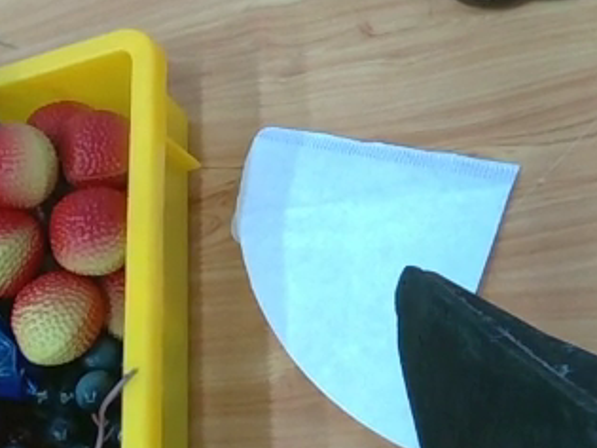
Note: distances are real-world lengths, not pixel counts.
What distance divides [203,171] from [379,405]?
0.448 feet

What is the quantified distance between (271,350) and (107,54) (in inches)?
5.80

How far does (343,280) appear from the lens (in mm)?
340

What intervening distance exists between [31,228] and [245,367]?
0.354 feet

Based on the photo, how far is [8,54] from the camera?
46.2 centimetres

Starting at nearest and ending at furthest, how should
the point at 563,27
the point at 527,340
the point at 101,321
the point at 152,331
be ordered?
the point at 527,340 < the point at 152,331 < the point at 101,321 < the point at 563,27

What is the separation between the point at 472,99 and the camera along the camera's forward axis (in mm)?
352

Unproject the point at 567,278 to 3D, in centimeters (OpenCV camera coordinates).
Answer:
(9.6, 1.9, 31.8)

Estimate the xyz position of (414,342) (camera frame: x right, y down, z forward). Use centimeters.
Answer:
(1.9, 2.0, 14.4)

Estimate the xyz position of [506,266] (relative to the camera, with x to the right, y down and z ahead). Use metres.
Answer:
(0.077, 0.016, 0.326)

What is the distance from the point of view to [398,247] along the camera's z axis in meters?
0.339

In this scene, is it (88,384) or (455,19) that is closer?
(88,384)

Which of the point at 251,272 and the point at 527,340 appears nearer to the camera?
the point at 527,340

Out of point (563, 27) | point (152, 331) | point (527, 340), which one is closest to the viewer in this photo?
point (527, 340)

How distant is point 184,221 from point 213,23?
109 mm

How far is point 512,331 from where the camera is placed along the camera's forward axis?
0.374 ft

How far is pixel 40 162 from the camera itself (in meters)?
0.321

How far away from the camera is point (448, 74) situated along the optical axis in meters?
0.359

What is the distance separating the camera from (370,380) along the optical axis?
32.6 cm

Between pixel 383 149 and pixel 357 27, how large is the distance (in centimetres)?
6.4

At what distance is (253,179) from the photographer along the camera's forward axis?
0.370m

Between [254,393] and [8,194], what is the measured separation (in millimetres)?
132

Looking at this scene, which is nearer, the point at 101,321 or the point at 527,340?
the point at 527,340
